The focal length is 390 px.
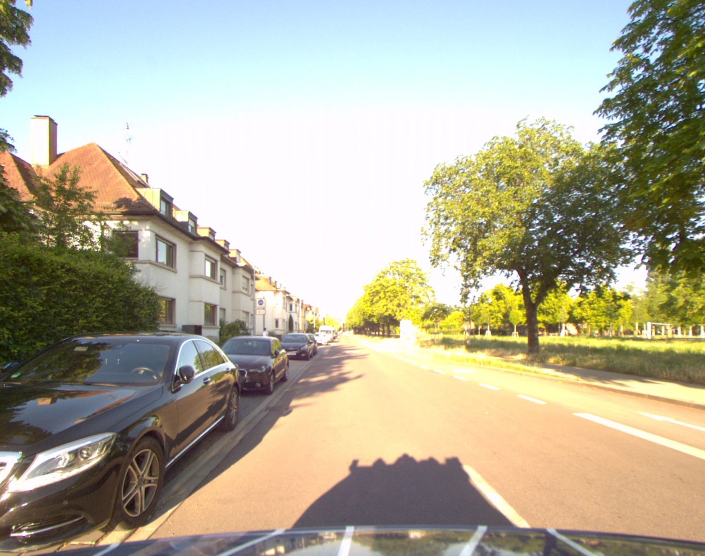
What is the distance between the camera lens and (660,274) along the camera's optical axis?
1000cm

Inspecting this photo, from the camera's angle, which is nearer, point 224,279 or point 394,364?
point 394,364

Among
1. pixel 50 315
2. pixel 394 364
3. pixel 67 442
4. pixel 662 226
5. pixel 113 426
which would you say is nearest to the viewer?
pixel 67 442

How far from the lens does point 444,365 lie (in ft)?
56.8

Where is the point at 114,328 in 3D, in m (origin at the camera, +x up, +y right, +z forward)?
(-1.31, -6.03, 9.81)

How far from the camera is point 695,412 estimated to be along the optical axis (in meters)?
6.60

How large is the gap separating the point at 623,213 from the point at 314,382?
10695 millimetres

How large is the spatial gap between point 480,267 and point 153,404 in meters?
17.3

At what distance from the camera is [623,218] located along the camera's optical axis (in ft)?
39.4

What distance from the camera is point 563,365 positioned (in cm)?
1466

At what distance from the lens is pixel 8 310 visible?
22.3 feet

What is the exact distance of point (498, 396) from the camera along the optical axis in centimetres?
905

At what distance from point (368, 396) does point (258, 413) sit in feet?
9.91

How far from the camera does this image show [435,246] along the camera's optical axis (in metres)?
18.2

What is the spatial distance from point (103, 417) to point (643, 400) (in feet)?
31.0

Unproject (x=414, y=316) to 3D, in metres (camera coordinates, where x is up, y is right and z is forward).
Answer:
(-4.97, 7.77, 48.29)

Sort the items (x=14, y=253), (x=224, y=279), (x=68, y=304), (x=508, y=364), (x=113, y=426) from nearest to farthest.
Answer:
(x=113, y=426) → (x=14, y=253) → (x=68, y=304) → (x=508, y=364) → (x=224, y=279)

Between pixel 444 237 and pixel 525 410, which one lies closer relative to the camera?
pixel 525 410

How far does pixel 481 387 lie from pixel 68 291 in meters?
10.3

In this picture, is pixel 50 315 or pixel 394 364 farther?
pixel 394 364

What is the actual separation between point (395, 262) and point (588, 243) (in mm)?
42331

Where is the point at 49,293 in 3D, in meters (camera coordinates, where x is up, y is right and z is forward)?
(-0.33, -5.95, 7.69)

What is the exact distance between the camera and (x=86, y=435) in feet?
8.87
